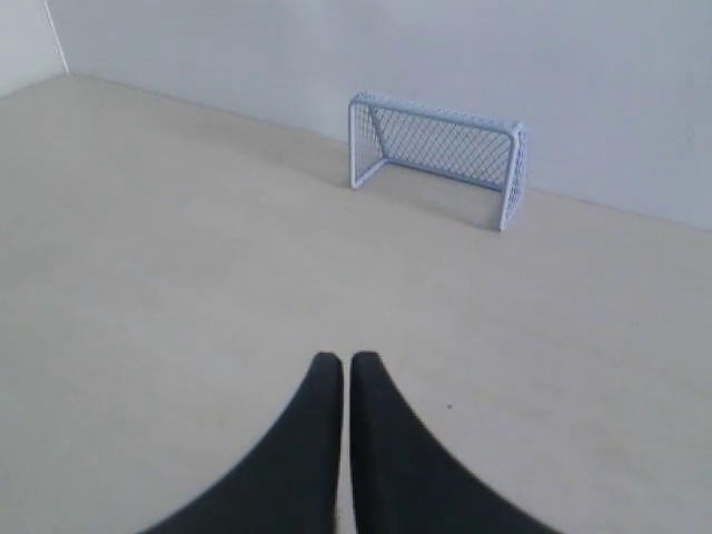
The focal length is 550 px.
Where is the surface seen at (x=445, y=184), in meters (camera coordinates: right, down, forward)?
(0.120, -0.079, 0.720)

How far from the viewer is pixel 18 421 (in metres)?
0.447

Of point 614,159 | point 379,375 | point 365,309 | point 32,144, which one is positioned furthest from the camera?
point 32,144

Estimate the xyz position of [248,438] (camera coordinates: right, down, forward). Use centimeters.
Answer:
(-8.2, 15.1, 42.8)

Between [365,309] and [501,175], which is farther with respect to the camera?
[501,175]

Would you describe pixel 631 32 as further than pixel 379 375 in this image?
Yes

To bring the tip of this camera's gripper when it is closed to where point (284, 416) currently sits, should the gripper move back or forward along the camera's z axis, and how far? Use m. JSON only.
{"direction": "back", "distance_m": 0.032}

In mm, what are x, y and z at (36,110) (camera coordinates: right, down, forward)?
(-546, -230, 950)

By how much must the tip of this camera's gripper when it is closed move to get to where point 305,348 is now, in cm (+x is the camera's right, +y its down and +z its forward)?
(-4.4, 6.3, 38.0)

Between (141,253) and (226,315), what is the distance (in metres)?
0.154

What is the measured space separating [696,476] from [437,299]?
24.8 centimetres

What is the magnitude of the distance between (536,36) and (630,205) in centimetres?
22.6

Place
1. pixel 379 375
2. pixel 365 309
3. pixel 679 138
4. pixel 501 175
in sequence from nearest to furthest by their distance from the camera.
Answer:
pixel 379 375
pixel 365 309
pixel 679 138
pixel 501 175

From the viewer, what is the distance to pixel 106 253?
0.623m

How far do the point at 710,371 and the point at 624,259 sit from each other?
152 millimetres

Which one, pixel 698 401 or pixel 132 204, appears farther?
pixel 132 204

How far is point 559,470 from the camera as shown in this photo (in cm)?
40.0

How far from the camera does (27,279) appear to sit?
1.933ft

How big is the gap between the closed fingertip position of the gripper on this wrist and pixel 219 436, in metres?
0.348

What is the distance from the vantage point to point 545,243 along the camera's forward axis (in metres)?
0.614

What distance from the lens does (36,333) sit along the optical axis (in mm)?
525

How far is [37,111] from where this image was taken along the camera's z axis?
0.946m

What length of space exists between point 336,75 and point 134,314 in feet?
1.382

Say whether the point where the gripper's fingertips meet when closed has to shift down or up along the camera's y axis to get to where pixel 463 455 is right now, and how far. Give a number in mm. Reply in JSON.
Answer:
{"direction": "down", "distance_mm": 125}

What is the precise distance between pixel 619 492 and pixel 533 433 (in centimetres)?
6.7

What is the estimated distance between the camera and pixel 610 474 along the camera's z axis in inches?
15.60

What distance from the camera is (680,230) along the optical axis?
625mm
